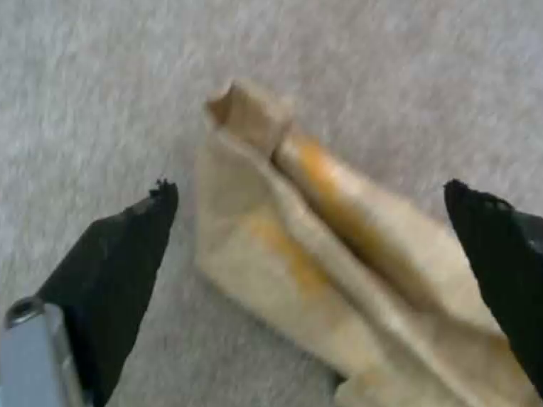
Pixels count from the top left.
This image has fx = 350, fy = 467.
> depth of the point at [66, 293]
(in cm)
7.6
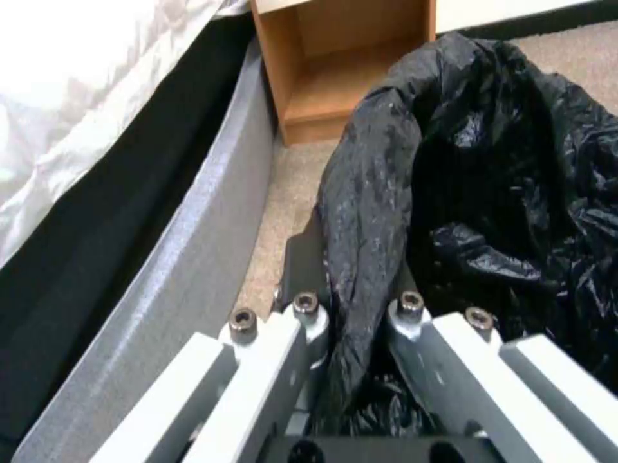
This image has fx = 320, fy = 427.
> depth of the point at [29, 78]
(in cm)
28.7
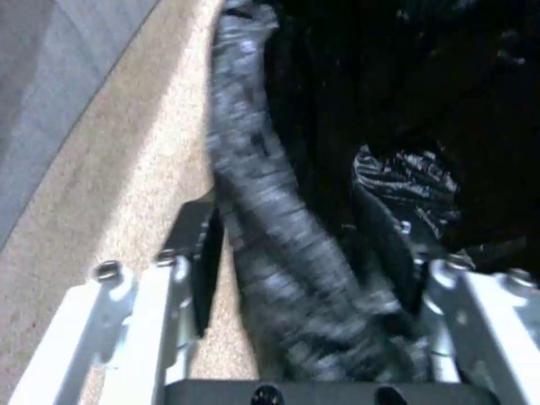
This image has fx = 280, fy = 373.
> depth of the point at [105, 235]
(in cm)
36.8
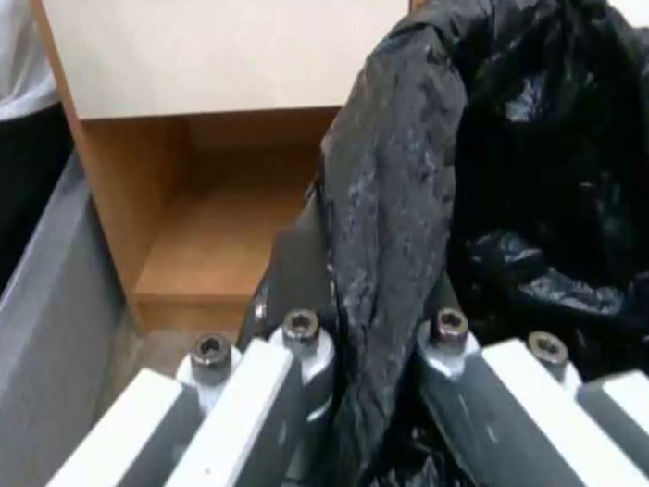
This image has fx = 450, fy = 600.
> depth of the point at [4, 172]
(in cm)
48.3
